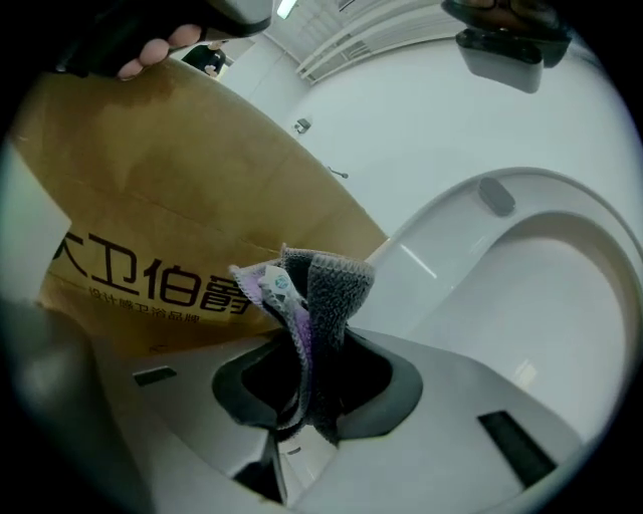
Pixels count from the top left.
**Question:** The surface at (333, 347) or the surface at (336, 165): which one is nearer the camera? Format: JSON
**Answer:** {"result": "surface at (333, 347)"}

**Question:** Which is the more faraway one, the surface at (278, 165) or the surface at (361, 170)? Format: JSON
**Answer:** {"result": "surface at (361, 170)"}

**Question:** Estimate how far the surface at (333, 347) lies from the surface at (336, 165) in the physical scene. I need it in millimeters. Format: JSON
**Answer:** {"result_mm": 698}

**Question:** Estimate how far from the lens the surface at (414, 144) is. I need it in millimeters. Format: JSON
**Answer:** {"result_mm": 387}

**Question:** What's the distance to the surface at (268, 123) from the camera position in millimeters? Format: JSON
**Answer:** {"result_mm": 108}

